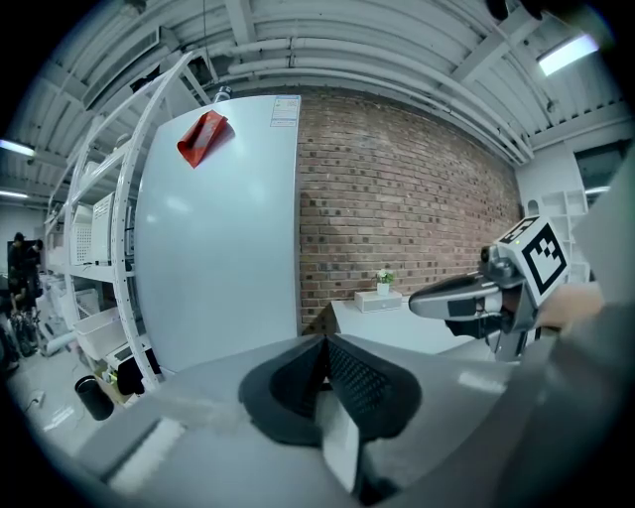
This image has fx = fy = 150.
(1) distance from the red tag at 203,138 to the point at 386,224?
Solution: Approx. 1.019 m
(2) Depth to the red tag at 203,138, please.
Solution: Approx. 0.254 m
(3) Let me know how far beyond the point at 256,180 the point at 377,129 sits along the viewing direction.
Solution: Approx. 0.618 m
